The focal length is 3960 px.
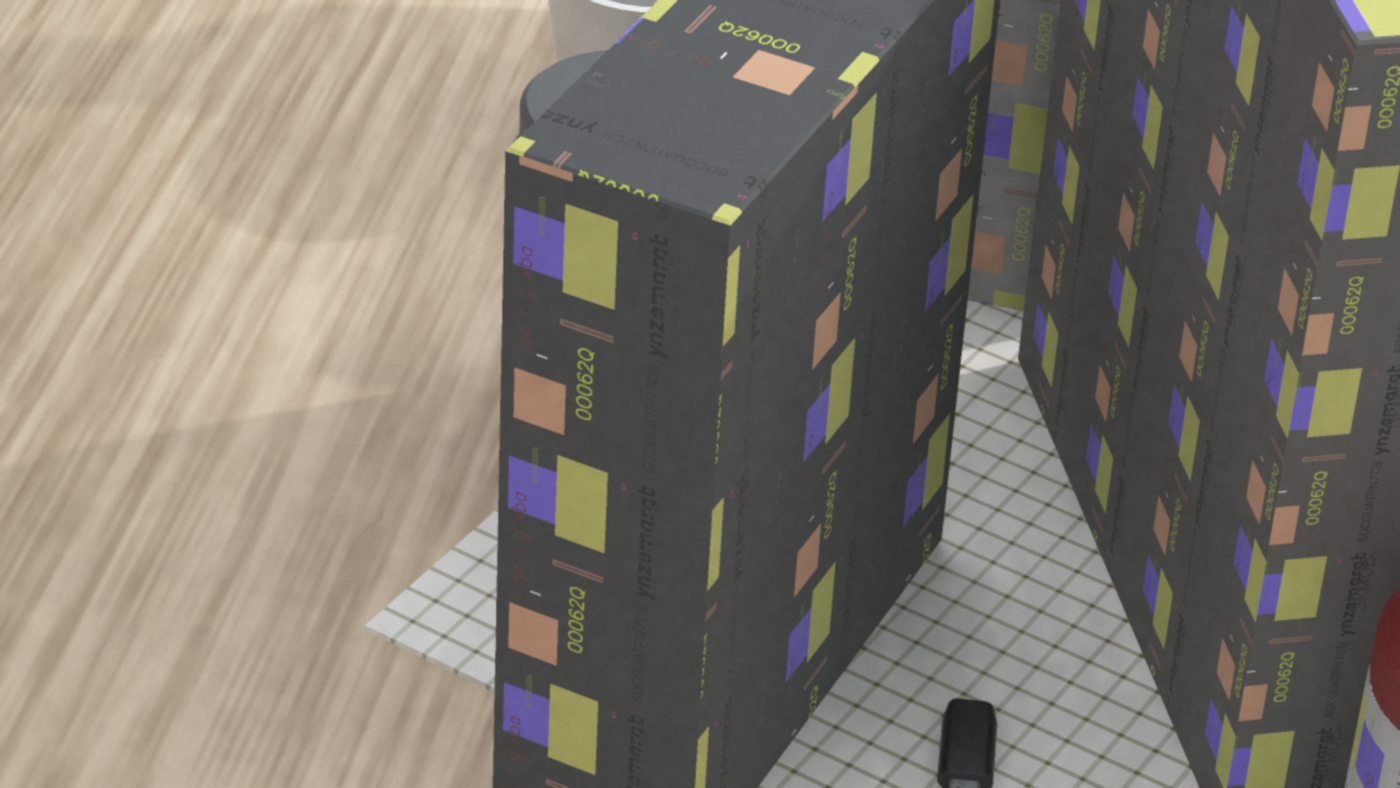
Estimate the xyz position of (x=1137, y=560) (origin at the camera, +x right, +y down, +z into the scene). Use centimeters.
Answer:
(12.4, 4.7, 111.9)

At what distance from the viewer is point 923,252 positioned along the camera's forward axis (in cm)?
105.4

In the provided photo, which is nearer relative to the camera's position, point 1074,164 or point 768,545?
point 768,545

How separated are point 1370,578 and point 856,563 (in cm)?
14.7

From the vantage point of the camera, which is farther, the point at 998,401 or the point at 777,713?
the point at 998,401

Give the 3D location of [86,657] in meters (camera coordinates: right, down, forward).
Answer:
(-0.171, 0.073, 1.104)

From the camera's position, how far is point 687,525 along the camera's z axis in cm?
97.2

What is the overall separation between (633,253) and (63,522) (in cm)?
28.5

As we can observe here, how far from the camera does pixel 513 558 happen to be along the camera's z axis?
3.303 ft

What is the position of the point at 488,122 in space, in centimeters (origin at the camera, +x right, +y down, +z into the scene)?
(-7.1, -9.1, 132.5)

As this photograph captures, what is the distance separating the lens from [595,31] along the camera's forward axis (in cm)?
125.4

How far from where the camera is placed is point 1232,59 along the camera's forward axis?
3.283 feet

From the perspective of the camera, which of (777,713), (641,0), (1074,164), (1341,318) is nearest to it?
(1341,318)

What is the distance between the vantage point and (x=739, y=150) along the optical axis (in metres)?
0.937

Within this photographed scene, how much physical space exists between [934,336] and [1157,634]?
0.348 feet

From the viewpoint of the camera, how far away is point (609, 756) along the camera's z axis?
1.030 meters

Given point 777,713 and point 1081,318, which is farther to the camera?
point 1081,318

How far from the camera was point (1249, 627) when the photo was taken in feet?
3.361

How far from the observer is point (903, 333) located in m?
1.061

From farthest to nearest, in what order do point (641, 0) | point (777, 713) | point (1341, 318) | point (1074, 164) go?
point (641, 0) > point (1074, 164) > point (777, 713) > point (1341, 318)

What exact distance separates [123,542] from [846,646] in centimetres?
21.3

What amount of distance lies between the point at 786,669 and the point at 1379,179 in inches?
8.76

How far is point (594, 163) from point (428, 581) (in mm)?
237
